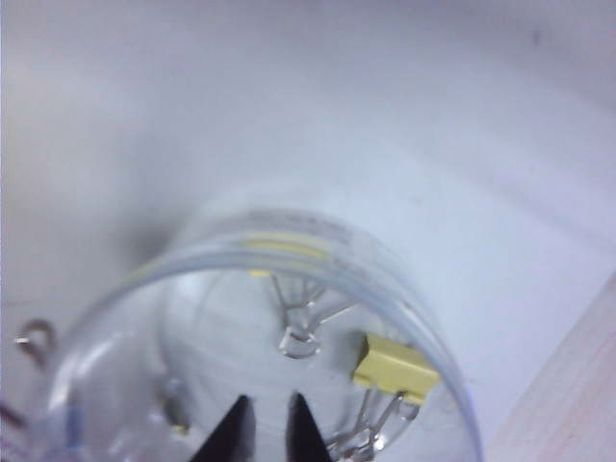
Is it the case that the point at x=410, y=88 lies farther from the camera than the point at x=259, y=375? Format: JSON Answer: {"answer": false}
Please tell me the depth of the point at x=97, y=170 as seen from the camera. (in millimetres) Format: JSON Answer: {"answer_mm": 152}
Find the distance between the point at x=209, y=234 and the camera. (in millimetres) Format: JSON Answer: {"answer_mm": 151}
